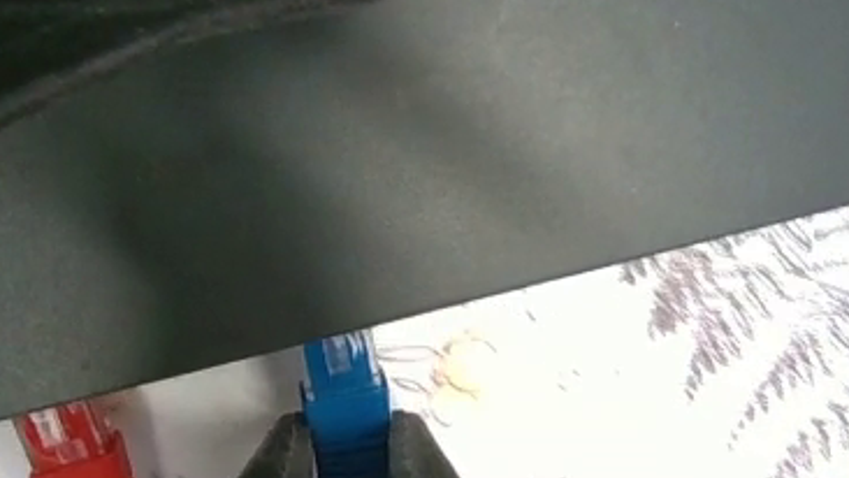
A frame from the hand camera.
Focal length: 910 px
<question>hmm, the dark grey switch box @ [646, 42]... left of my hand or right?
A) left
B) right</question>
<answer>B)</answer>
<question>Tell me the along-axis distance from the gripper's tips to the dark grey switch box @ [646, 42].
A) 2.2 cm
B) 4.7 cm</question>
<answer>A)</answer>
